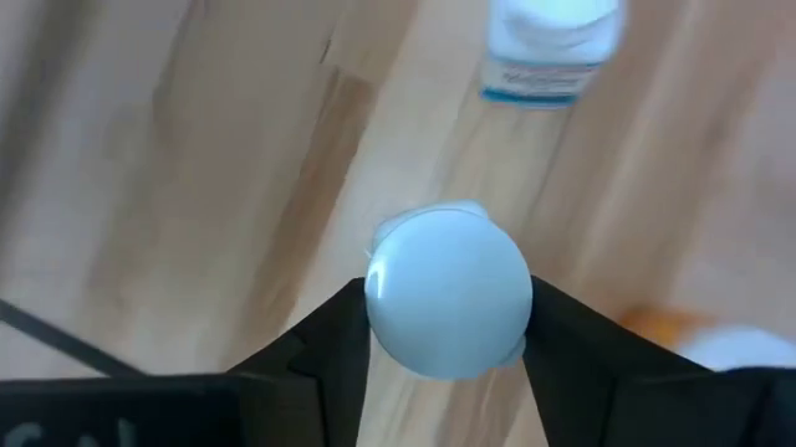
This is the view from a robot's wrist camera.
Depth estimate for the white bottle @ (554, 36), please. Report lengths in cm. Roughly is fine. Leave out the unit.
14
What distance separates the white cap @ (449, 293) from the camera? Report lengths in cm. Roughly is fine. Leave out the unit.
9
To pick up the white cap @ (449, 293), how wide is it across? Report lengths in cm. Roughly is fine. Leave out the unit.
4
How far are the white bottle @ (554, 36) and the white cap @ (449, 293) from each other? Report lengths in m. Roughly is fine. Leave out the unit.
0.10
